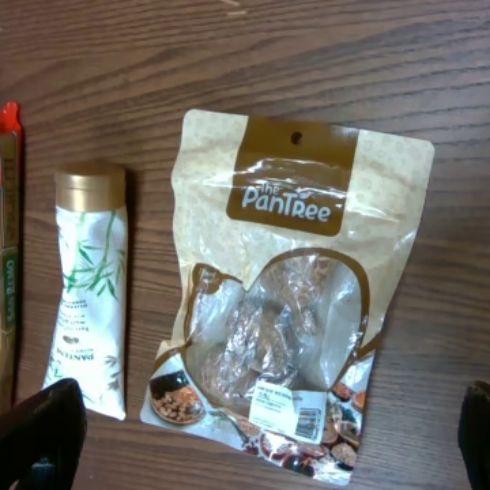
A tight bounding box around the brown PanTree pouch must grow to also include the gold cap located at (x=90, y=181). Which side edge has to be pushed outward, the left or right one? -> left
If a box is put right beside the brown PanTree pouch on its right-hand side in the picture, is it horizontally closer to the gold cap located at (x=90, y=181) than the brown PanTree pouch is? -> no
